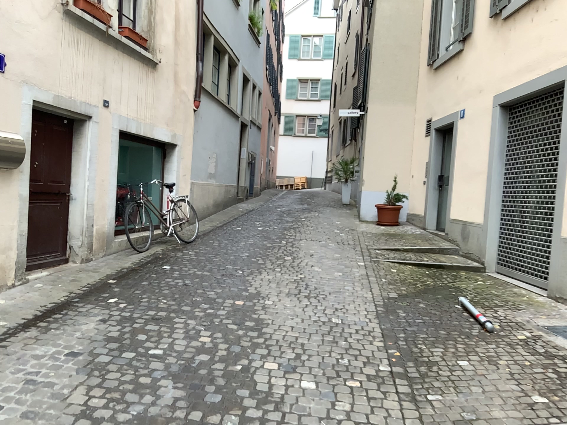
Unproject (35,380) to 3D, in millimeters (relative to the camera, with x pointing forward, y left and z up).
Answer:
(2832, 1453, -1004)

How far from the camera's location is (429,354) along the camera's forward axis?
11.7 ft

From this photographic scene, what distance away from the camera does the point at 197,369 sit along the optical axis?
3113 mm

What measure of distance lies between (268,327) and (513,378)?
6.04ft

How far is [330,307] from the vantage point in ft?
14.9

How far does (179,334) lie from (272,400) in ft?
3.77

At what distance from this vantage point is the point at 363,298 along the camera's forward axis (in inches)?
192

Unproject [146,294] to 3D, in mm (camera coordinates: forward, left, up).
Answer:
(4566, 1278, -787)

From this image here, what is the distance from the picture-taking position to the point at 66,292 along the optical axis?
4.48 metres

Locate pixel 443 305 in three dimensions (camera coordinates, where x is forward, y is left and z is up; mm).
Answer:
(4750, -1643, -929)

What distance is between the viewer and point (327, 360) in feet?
11.1

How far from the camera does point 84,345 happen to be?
3346mm

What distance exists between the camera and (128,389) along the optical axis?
2805mm

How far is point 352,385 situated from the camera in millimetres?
3057
